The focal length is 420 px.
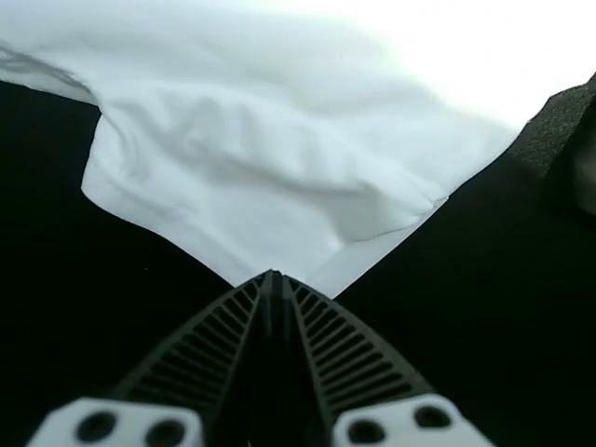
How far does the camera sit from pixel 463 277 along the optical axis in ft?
0.698

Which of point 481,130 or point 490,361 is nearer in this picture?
point 481,130

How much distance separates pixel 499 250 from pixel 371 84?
0.104m

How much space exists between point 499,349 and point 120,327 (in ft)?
0.676

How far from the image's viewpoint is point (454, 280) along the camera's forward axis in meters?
0.213

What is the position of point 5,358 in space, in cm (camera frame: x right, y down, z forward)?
(-17.1, 7.7, 23.7)

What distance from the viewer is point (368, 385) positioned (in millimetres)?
86

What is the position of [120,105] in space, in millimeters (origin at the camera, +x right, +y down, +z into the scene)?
(-78, -50, 177)

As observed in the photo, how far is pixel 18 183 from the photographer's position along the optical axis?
0.642 ft

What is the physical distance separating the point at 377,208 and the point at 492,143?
0.055 m

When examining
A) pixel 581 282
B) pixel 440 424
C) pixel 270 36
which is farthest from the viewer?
pixel 581 282

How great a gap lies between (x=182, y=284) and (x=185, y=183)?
0.056 meters

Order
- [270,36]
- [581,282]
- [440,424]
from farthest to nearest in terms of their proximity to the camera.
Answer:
[581,282]
[270,36]
[440,424]

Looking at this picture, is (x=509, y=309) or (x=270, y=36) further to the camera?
(x=509, y=309)

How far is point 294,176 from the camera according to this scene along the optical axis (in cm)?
18.4

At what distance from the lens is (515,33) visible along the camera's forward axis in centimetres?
16.3

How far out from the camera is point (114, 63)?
0.172 meters

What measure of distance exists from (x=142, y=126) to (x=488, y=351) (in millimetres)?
209

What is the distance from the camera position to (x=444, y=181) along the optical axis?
18.6cm

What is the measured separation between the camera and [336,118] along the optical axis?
0.586 ft

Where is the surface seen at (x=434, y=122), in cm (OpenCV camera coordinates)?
(5.4, -4.3, 17.7)

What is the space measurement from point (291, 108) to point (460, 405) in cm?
19.6
